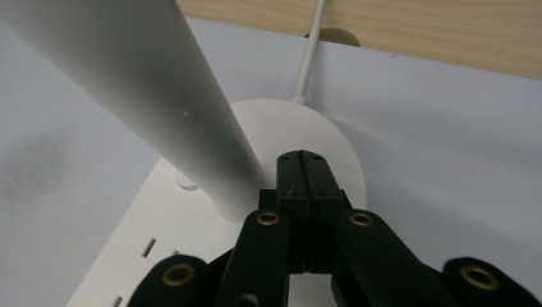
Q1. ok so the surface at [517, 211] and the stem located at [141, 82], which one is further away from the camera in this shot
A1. the surface at [517, 211]

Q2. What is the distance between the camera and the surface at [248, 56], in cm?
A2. Around 19.7 cm.

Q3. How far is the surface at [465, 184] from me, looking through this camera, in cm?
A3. About 13.0 cm.

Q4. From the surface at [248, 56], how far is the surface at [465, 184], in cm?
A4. It comes to 15.2 cm.

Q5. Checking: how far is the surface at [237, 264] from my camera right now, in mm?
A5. Close to 54 mm.

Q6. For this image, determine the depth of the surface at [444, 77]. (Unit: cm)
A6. 15.8 cm from the camera.

